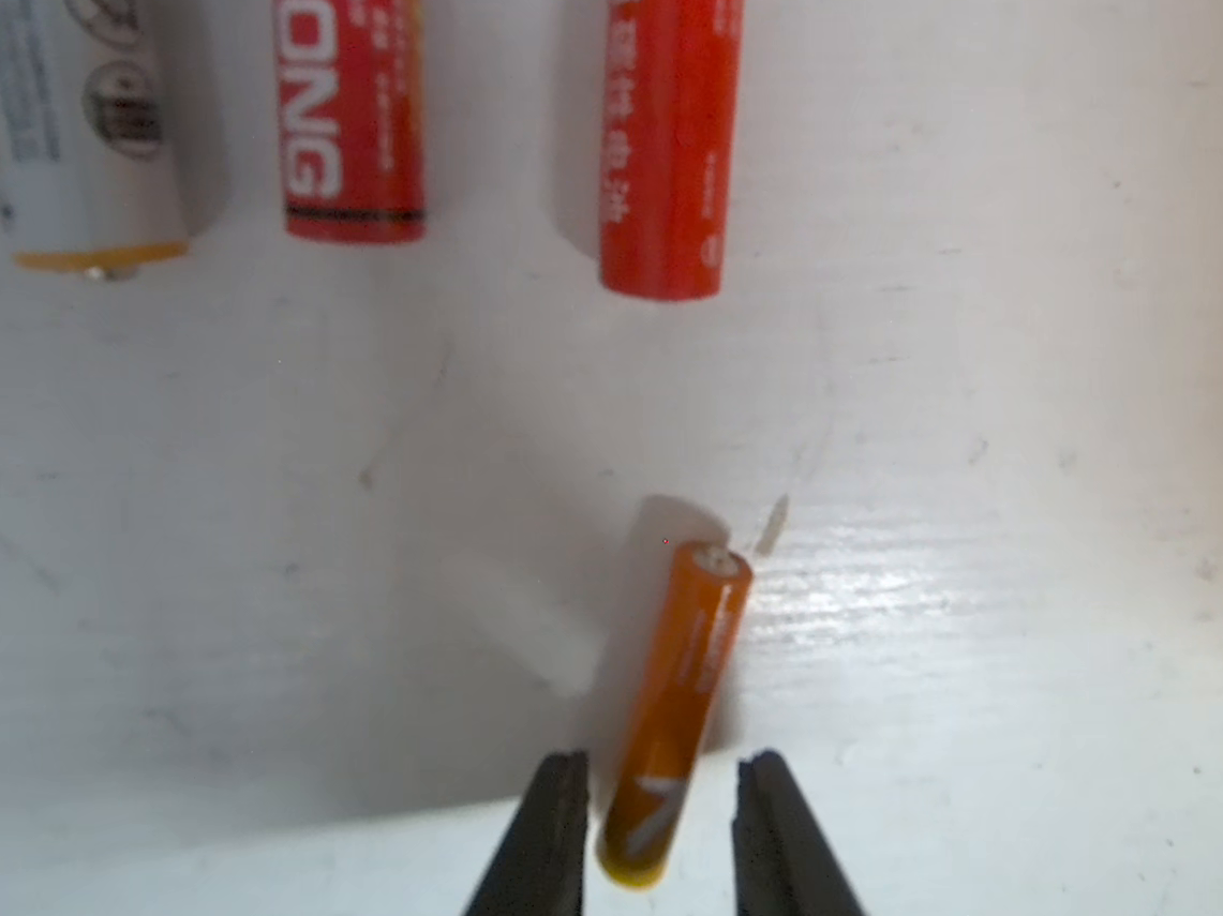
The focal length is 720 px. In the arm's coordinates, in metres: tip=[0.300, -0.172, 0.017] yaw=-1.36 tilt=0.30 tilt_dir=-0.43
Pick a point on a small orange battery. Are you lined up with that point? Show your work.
Small orange battery: pixel (683, 669)
Where the gripper would land: (669, 782)
Gap right in the picture ≈ 0.002 m
Gap up in the picture ≈ 0.017 m
Picture right, in the arm's axes = (cos(yaw), sin(yaw)) = (cos(-1.36), sin(-1.36)) = (0.209, -0.978)
Picture up, in the arm's axes = (-sin(yaw), cos(yaw)) = (0.978, 0.209)
Move = gap right × picture right + gap up × picture up = 0.002 × (0.209, -0.978) + 0.017 × (0.978, 0.209) = (0.017, 0.002) m
Goal = tip + move = (0.300, -0.172) + (0.017, 0.002) = (0.317, -0.170) m
Distance to move = √(0.017² + 0.002²) = 0.017 m
Lined up (within 0.02 m)? 0.017 < 0.02, so yes
